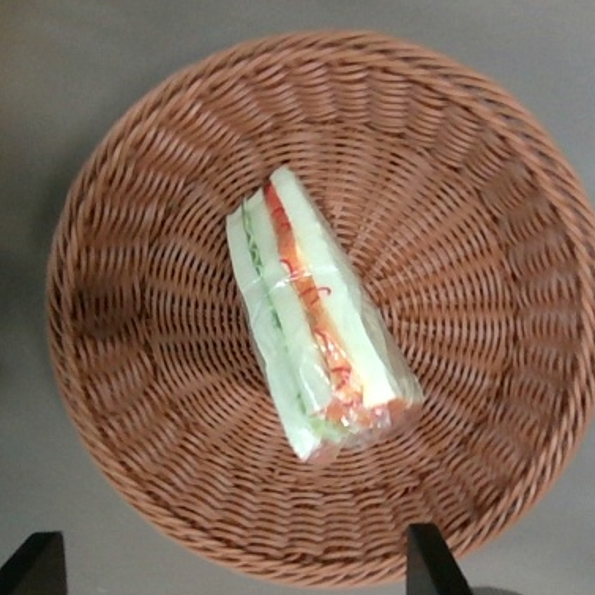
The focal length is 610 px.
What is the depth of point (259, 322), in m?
0.282
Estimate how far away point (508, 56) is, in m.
0.338
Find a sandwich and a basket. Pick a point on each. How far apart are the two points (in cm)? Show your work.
Sandwich: pixel (314, 321), depth ≈ 26.6 cm
Basket: pixel (150, 460), depth ≈ 35.6 cm
Gap in the image plane ≈ 12.6 cm
Depth gap = 35.6 - 26.6 = 9.0 cm
Straight-line distance = √(gap in the image plane² + depth gap²) = √(12.6² + 9.0²) = 15.5 cm
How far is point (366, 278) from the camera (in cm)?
35.0
